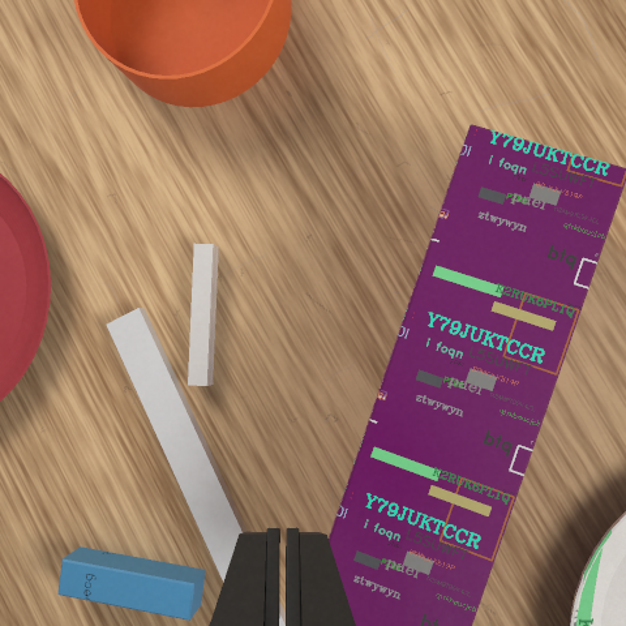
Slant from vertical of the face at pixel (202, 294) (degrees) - 90°
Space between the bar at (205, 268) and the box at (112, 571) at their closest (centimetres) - 7.9 centimetres
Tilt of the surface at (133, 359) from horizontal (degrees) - 0°
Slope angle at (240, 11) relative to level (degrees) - 0°
